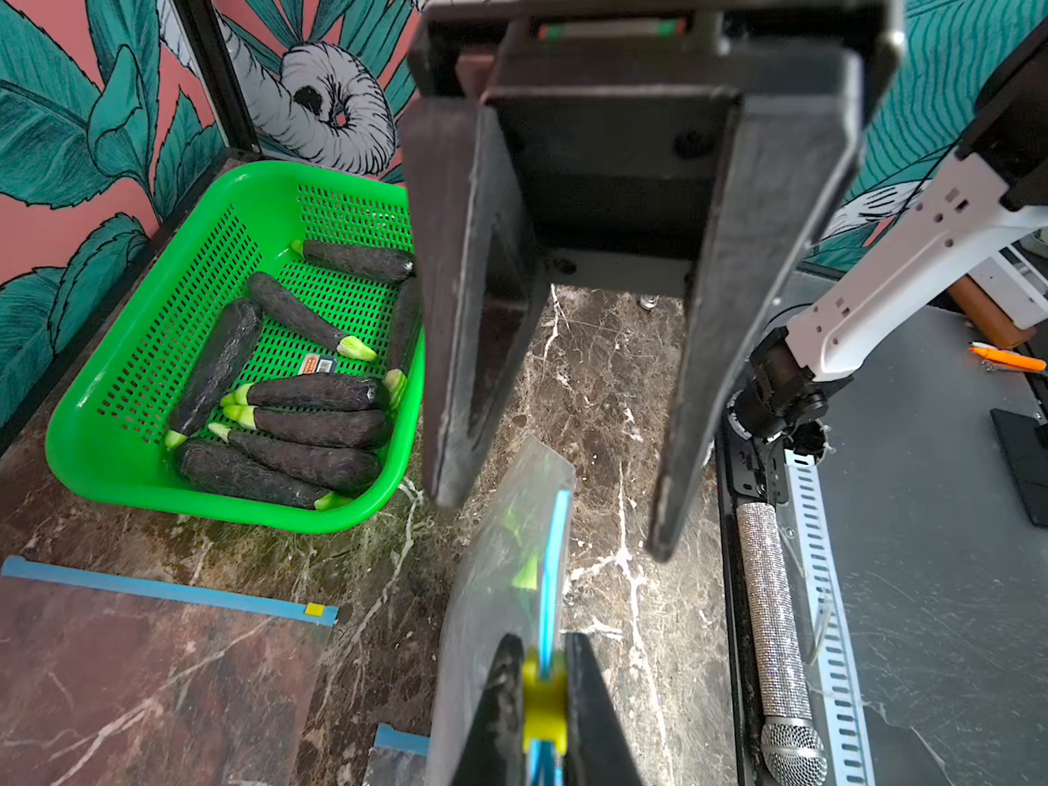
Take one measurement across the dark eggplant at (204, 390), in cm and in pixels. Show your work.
Real span ~ 15.8 cm
Opposite edges: (176, 445), (253, 301)
Apparent span = sqrt((253 - 176)**2 + (445 - 301)**2) = 163 px
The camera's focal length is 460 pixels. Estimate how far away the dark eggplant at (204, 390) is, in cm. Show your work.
Depth = focal length * real span / apparent span = 460 * 15.8 / 163 = 44.6 cm
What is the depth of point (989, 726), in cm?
46.4
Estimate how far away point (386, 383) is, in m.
0.498
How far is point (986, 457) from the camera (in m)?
0.638
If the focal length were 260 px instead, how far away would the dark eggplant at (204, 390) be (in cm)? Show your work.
Depth = focal length * real span / apparent span = 260 * 15.8 / 163 = 25.2 cm
